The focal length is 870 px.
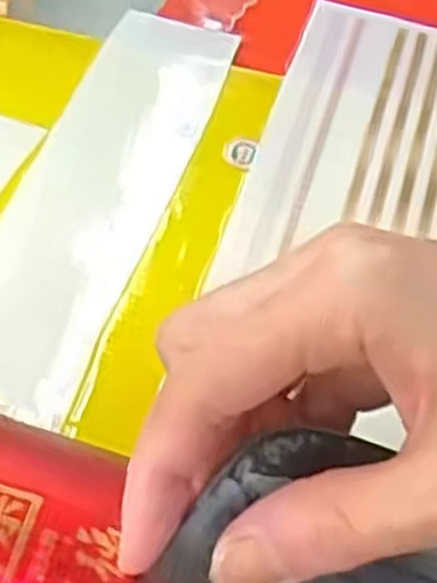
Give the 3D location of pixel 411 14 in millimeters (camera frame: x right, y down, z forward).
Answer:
(116, -167, 513)

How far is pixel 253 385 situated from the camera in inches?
7.72

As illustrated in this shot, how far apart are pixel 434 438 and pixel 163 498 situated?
62 millimetres

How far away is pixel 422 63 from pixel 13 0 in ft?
0.945

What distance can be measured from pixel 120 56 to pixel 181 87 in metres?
0.042

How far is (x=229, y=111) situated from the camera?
45.7 cm

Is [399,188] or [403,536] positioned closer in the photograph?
[403,536]

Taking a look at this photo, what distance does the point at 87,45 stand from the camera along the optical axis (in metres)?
0.484

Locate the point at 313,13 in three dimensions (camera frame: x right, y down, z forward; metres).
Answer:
(0.055, -0.162, 0.495)

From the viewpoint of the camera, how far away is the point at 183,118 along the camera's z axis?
0.454 meters

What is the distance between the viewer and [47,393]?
1.290 feet

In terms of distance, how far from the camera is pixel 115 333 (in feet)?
1.285

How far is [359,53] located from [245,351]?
1.086 feet

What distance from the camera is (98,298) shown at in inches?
16.25

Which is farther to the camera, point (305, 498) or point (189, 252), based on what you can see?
point (189, 252)

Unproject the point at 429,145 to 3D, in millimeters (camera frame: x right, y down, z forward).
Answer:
(111, -77, 450)

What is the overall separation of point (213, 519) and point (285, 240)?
0.226m

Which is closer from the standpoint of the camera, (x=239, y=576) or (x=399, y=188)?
(x=239, y=576)

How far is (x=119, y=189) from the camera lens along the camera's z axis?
1.414 feet

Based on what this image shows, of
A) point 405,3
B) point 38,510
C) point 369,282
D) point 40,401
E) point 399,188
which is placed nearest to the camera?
point 369,282

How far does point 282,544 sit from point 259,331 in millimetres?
48

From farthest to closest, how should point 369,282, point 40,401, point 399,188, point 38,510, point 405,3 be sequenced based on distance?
point 405,3 → point 399,188 → point 40,401 → point 38,510 → point 369,282

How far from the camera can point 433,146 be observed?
0.450 meters
